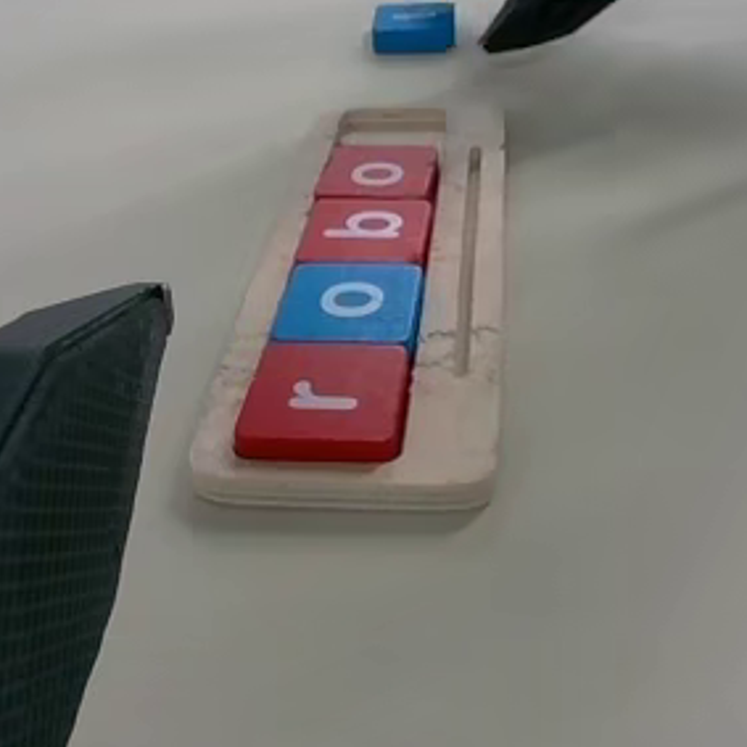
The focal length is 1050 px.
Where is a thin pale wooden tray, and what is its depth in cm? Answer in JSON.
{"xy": [442, 473], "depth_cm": 21.2}
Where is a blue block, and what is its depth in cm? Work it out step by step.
Pixel: (331, 302)
Edges: (282, 301), (422, 306)
Span in pixels = √((422 − 282)² + (306 − 301)²) = 140 px
Physical span ≈ 3.5 cm
Depth = focal length × physical span ÷ span in pixels = 1050 × 3.5 ÷ 140 = 26.2 cm
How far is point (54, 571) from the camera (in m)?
0.07
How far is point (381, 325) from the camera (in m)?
0.24
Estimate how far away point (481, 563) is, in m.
0.20
